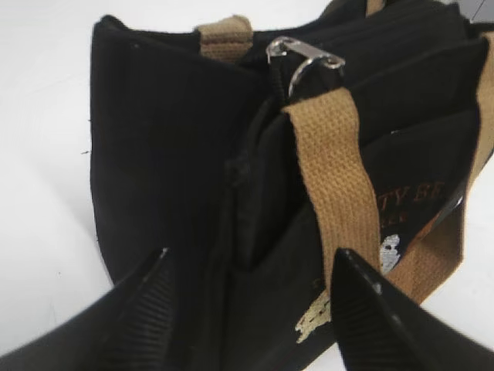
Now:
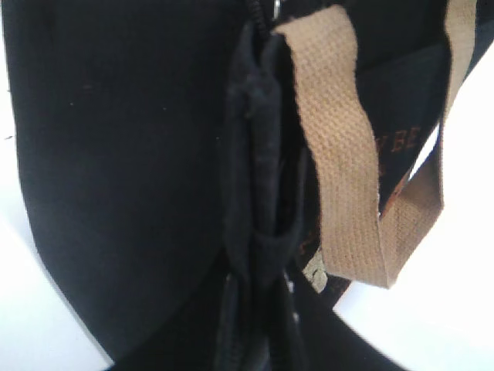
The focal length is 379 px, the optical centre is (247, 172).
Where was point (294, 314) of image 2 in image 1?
on the gripper
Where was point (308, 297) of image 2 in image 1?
on the gripper
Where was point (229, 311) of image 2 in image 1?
on the gripper
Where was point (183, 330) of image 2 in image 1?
on the gripper
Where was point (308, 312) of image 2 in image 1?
on the gripper
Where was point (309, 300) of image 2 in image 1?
on the gripper
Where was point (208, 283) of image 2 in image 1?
on the gripper
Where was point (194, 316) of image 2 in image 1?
on the gripper
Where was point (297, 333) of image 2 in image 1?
on the gripper
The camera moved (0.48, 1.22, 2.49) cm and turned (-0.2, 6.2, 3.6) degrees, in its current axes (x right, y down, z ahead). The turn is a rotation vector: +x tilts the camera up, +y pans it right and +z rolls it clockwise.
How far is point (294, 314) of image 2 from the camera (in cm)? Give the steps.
In image 1: it moves with the camera, so can't triangulate
Depth by eye ≈ 8.0 cm
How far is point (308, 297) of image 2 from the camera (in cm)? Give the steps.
In image 1: it moves with the camera, so can't triangulate
Depth by eye ≈ 8.7 cm
